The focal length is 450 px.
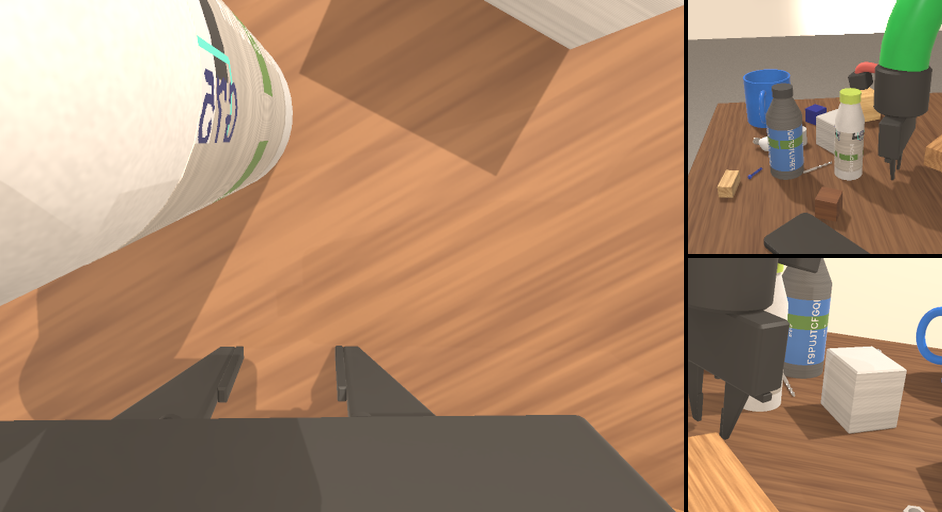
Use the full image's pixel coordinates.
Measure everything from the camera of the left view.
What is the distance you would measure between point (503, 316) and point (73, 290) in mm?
130

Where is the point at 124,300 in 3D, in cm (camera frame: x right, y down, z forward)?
(-6.6, 1.3, 13.4)

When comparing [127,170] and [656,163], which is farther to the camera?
[656,163]

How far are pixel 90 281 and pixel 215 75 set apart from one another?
4.26 inches

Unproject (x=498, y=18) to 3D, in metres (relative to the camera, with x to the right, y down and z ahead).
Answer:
(0.040, -0.061, 0.114)

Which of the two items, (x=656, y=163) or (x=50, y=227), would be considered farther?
(x=656, y=163)

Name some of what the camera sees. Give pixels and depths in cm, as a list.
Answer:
- bottle (124, 125): 3.1 cm

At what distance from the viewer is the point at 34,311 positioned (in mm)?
136

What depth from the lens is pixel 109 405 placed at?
0.472 feet

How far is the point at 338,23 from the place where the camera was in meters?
0.12

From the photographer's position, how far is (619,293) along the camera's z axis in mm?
133

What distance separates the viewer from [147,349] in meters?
0.14

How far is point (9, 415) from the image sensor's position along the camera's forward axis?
0.476ft

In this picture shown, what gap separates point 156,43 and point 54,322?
0.13 meters

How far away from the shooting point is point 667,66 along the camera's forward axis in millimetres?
117

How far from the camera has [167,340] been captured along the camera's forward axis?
0.452 ft

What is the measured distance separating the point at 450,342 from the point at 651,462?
3.22 inches
